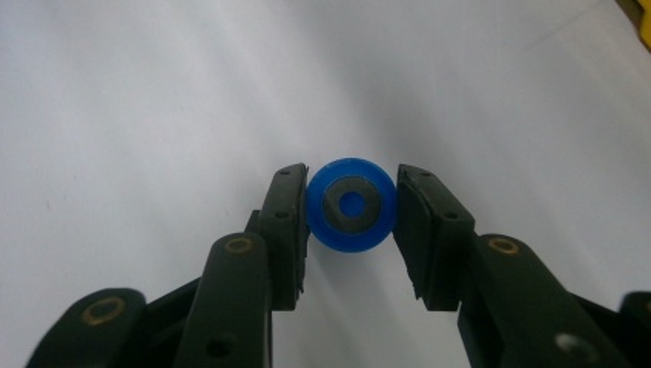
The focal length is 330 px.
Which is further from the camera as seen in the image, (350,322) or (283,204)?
(350,322)

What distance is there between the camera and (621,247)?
0.139 metres

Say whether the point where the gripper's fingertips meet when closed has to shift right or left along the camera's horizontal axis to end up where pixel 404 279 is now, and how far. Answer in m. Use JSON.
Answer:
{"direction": "right", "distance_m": 0.022}

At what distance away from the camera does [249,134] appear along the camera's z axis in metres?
0.133

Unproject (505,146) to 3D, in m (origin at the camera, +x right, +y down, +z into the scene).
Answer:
(0.078, -0.017, 0.142)

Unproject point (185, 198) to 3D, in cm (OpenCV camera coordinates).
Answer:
(-5.3, 0.5, 12.7)

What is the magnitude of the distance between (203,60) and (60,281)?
0.098m

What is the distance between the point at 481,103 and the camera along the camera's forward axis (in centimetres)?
14.4

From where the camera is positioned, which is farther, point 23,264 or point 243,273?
point 23,264

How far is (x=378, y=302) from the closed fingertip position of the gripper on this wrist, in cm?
4.1

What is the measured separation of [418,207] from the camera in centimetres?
8.3

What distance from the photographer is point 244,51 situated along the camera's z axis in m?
0.139

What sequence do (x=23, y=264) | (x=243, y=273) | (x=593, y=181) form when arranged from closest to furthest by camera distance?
1. (x=243, y=273)
2. (x=23, y=264)
3. (x=593, y=181)

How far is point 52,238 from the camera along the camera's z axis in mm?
120

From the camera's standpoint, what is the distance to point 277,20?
0.142 metres

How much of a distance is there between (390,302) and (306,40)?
11.3cm

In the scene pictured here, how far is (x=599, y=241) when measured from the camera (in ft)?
0.454

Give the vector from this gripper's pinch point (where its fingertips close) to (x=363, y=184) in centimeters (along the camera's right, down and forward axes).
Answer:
(0.1, -0.8, -2.3)

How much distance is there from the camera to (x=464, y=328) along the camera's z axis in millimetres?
72

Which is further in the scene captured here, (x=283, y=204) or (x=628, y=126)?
(x=628, y=126)

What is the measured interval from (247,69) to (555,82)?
0.446 feet

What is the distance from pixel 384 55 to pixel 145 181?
0.362 ft

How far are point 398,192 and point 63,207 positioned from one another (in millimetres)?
121

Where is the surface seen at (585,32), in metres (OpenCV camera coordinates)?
(0.122, -0.071, 0.154)

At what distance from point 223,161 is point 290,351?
76mm

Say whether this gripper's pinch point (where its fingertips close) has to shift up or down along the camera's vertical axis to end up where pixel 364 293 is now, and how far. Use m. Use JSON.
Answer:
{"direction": "down", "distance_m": 0.033}

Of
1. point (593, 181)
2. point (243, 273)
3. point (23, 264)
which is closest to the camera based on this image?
point (243, 273)
